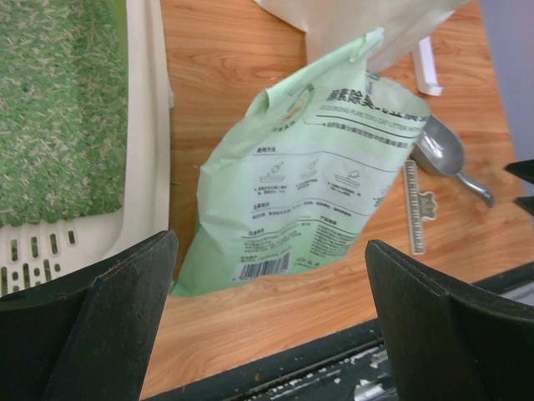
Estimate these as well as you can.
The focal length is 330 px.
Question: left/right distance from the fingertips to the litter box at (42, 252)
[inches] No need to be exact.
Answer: 7in left

